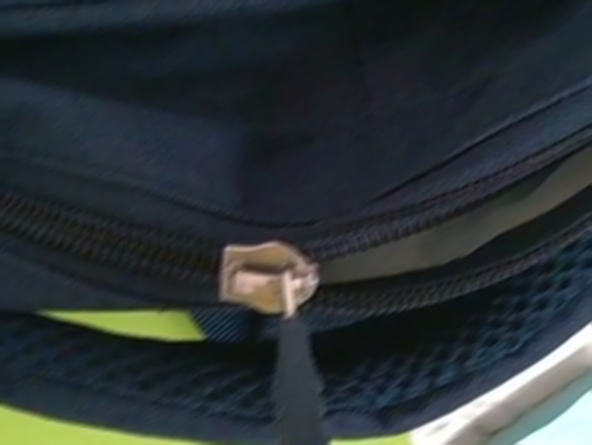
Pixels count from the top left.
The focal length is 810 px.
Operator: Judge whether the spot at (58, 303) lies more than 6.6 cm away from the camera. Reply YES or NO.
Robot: YES
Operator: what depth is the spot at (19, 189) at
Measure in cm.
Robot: 13.1 cm
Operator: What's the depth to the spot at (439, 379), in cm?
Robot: 14.2 cm
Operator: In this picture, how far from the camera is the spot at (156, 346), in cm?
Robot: 14.3 cm
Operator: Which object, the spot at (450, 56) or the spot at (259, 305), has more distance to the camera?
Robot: The spot at (450, 56)
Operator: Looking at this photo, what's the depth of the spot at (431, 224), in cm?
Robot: 12.1 cm
